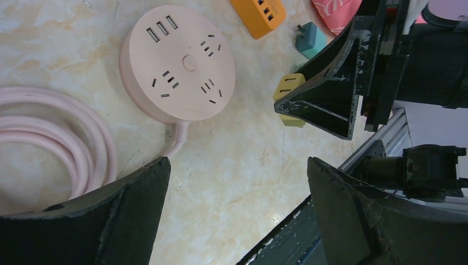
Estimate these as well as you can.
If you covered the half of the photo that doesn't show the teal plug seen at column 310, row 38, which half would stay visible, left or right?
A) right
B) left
A
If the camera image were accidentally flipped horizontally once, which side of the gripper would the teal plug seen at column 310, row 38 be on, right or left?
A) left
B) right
A
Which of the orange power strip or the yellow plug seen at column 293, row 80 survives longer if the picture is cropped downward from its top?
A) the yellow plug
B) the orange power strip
A
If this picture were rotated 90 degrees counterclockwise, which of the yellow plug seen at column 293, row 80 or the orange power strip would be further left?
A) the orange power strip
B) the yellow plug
A
